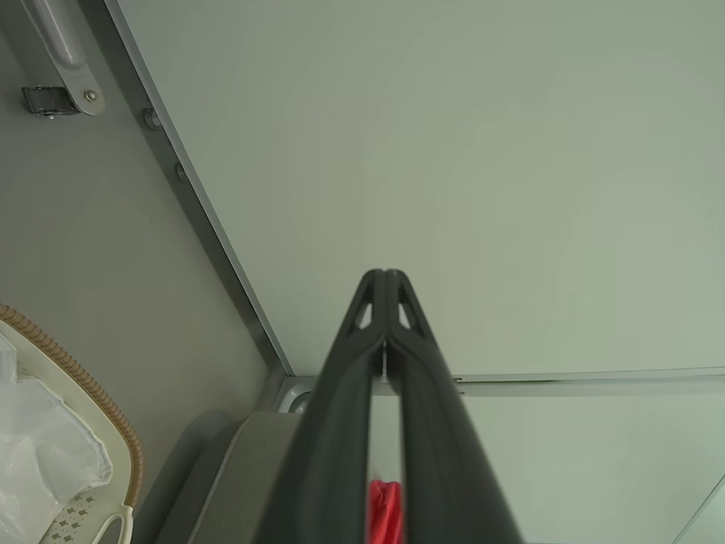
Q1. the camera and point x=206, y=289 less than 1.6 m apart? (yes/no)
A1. Yes

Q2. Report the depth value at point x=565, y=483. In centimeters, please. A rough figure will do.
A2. 107

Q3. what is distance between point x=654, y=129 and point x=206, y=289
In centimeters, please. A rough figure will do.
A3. 82

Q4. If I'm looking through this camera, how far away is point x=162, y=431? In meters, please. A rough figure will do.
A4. 0.64

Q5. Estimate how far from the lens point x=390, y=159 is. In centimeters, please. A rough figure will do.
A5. 58

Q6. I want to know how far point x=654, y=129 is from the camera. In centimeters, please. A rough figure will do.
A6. 48

